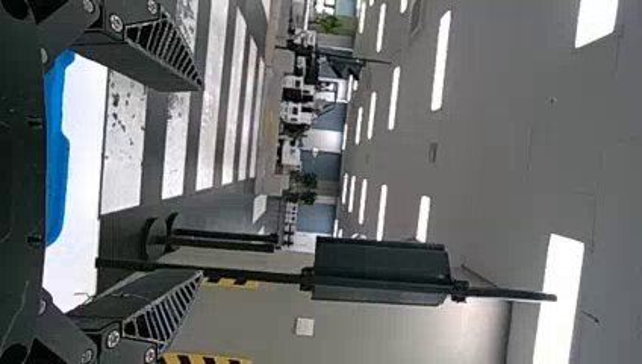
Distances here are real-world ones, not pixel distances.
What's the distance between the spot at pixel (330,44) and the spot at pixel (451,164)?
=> 29.6 ft
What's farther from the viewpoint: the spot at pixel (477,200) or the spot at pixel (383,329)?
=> The spot at pixel (477,200)
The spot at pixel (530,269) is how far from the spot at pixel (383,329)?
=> 3.7 ft
